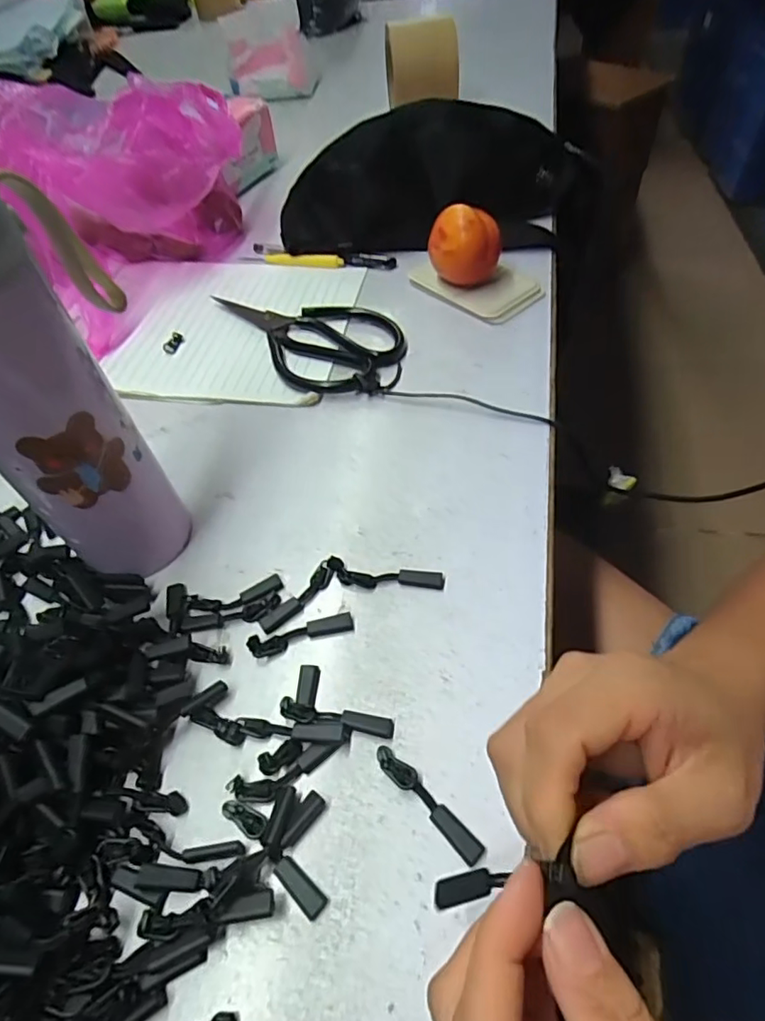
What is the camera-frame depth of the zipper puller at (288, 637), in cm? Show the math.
Opposite edges: (248, 650), (354, 622)
True size across the view ≈ 5.7 cm
Apparent size = √((354 - 248)² + (650 - 622)²) = 110 px
Focal length ≈ 550 px
Depth = focal length × true size / apparent size = 550 × 5.7 / 110 = 28.5 cm
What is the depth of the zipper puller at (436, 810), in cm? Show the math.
Opposite edges: (378, 747), (480, 860)
True size across the view ≈ 6.5 cm
Apparent size = √((480 - 378)² + (860 - 747)²) = 152 px
Depth = focal length × true size / apparent size = 550 × 6.5 / 152 = 23.5 cm
